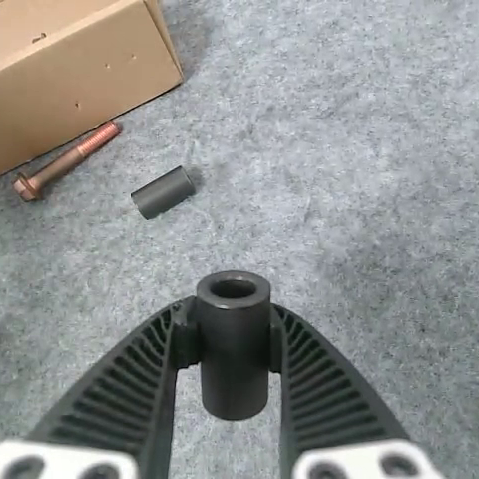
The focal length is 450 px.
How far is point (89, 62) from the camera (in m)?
0.26
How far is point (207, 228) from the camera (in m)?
0.26
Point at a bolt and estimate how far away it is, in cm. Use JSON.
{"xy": [27, 187], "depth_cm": 27.8}
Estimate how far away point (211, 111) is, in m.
0.29
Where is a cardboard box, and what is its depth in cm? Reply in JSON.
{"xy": [29, 74], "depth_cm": 25.4}
